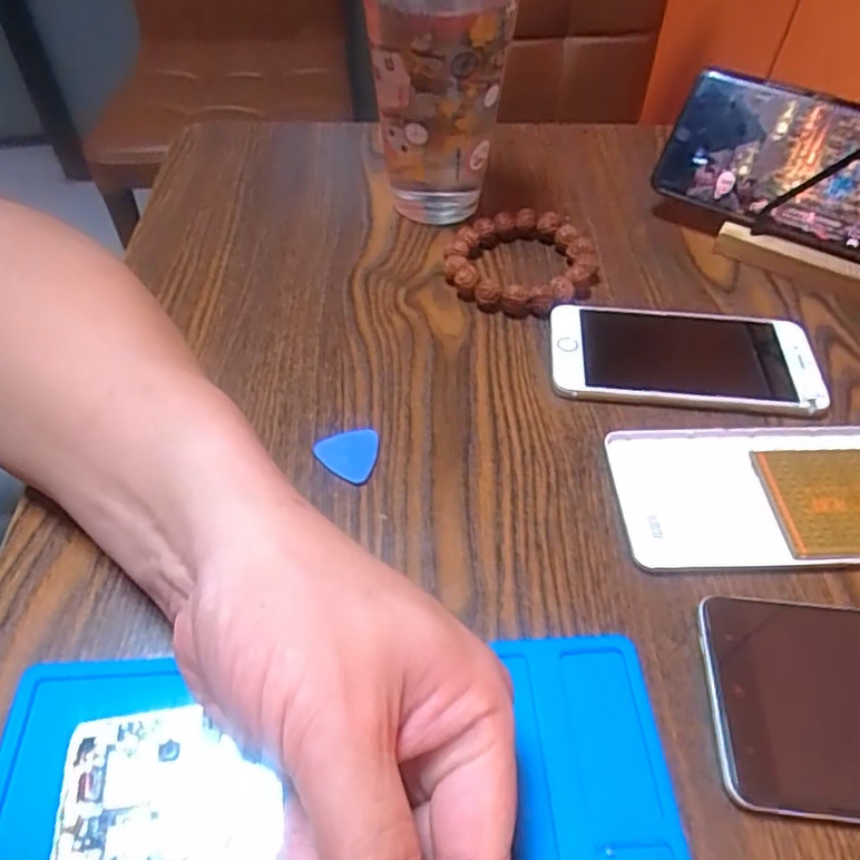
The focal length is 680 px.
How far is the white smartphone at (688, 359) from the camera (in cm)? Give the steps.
Edge pixels: (550, 349), (820, 372)
Real size across the view: about 14.3 cm
Size in pixels = sqrt((820 - 550)^2 + (372 - 349)^2) = 271 px
Depth = focal length * real size / size in pixels = 680 * 14.3 / 271 = 35.9 cm
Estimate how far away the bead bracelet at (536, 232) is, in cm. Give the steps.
Edge pixels: (443, 265), (598, 265)
Real size across the view: about 9.1 cm
Size in pixels = 598 - 443 = 155 px
Depth = focal length * real size / size in pixels = 680 * 9.1 / 155 = 39.9 cm
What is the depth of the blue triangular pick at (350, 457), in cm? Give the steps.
Edge pixels: (312, 452), (378, 452)
Real size across the view: about 3.1 cm
Size in pixels = 378 - 312 = 66 px
Depth = focal length * real size / size in pixels = 680 * 3.1 / 66 = 31.9 cm
